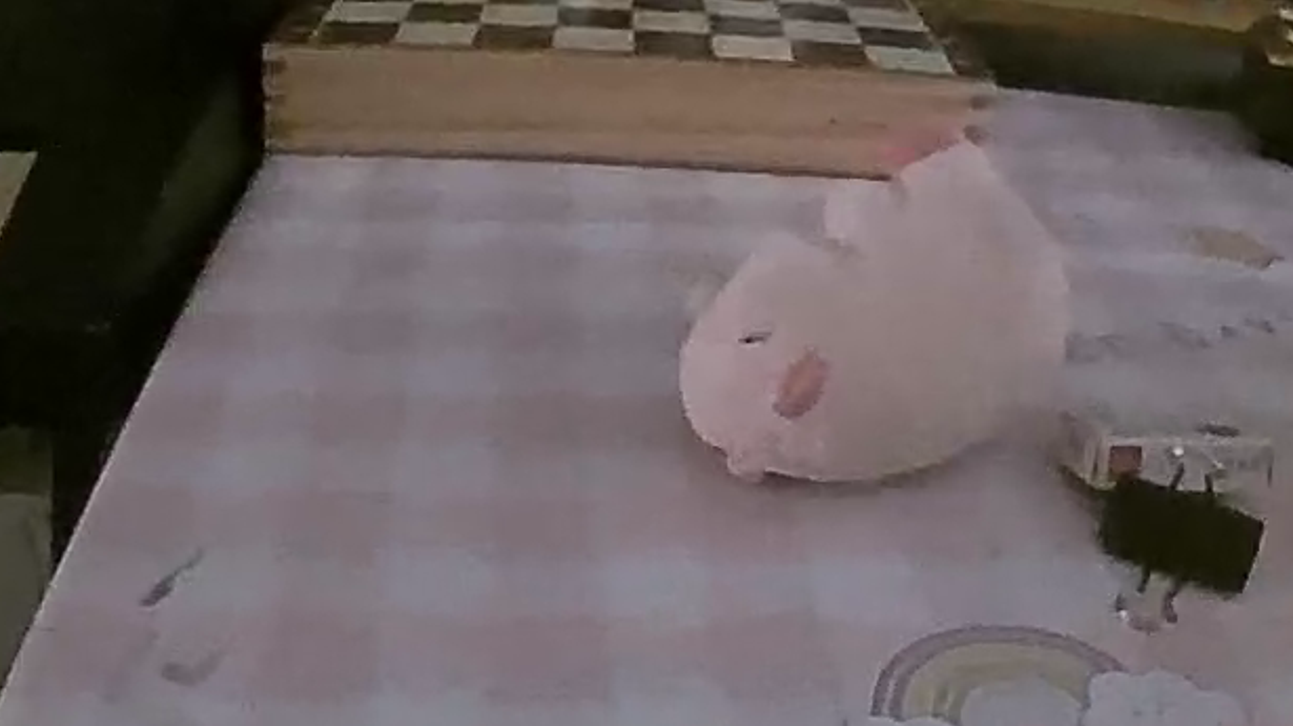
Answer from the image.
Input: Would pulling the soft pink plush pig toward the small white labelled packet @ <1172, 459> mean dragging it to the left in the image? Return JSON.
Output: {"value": "no"}
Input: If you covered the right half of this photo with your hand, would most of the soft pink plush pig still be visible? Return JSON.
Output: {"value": "no"}
